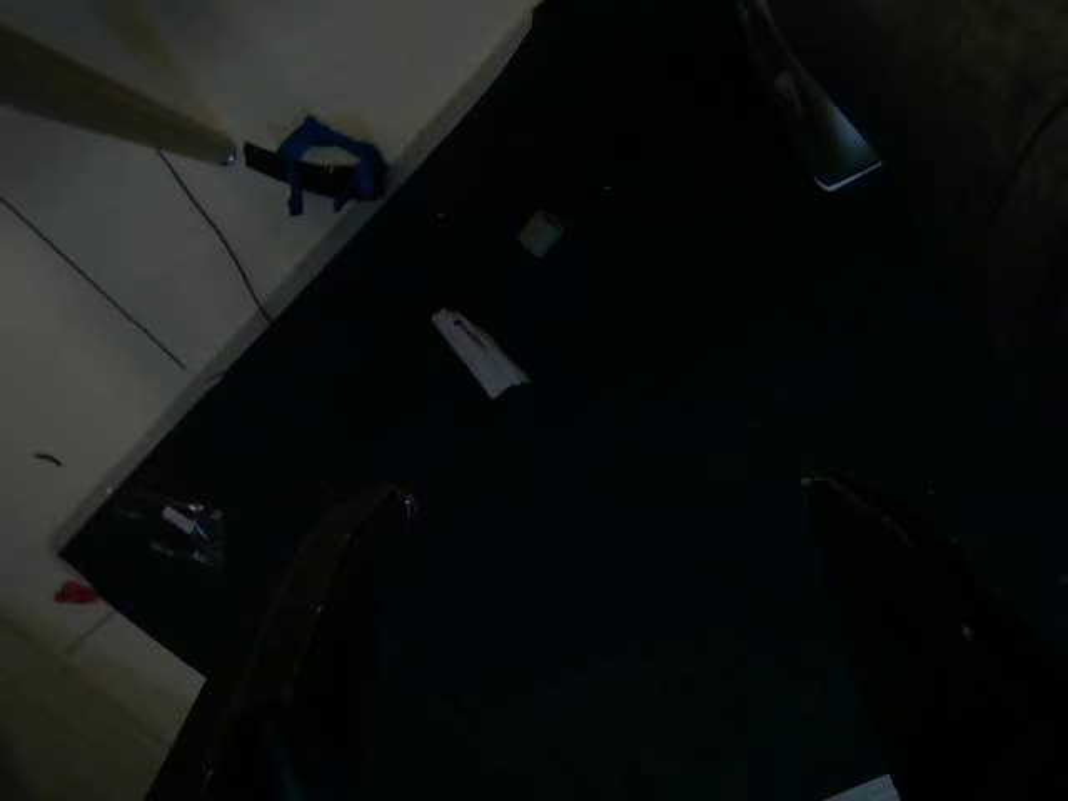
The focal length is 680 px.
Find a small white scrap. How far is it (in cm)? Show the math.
Location: (494, 371)
Edges: (439, 311), (509, 388)
Span in the image = sqrt((509 - 439)**2 + (388 - 311)**2) = 104 px
Real span ~ 7.5 cm
Distance = focal length * real span / span in the image = 680 * 7.5 / 104 = 49.0 cm
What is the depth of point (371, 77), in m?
0.441
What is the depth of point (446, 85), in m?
0.436
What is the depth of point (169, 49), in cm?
45.1
